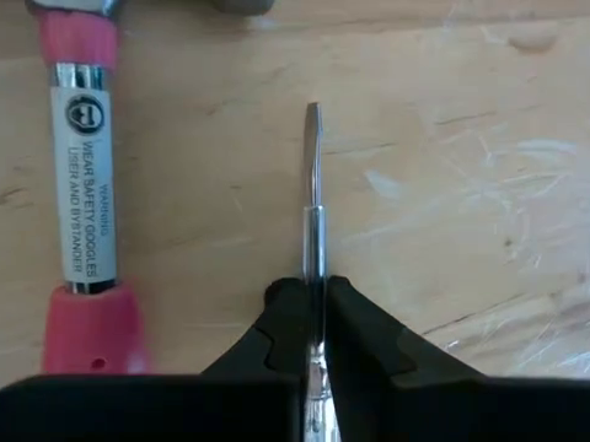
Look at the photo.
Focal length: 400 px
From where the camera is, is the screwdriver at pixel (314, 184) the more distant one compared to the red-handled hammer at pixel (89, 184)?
Yep
